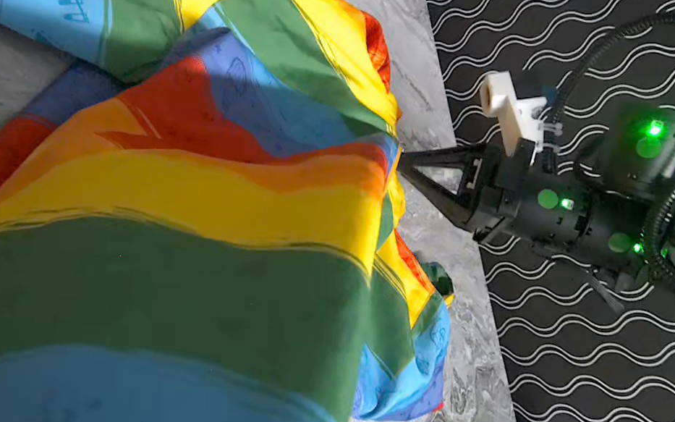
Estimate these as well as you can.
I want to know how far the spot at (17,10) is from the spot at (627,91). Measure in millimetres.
~751 mm
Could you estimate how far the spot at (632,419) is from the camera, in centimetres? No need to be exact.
~72 cm
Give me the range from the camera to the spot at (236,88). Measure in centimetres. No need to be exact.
~29 cm
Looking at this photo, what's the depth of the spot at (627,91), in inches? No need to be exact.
~28 in
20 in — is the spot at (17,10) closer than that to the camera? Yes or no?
yes
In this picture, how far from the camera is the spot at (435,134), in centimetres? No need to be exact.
~72 cm
